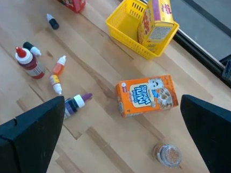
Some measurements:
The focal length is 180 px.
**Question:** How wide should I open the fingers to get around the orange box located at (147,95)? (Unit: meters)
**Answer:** About 0.073m across.

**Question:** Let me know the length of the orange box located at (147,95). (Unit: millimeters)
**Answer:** Somewhere around 126mm.

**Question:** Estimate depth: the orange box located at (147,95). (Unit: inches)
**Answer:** The camera is 14.8in from the orange box located at (147,95).

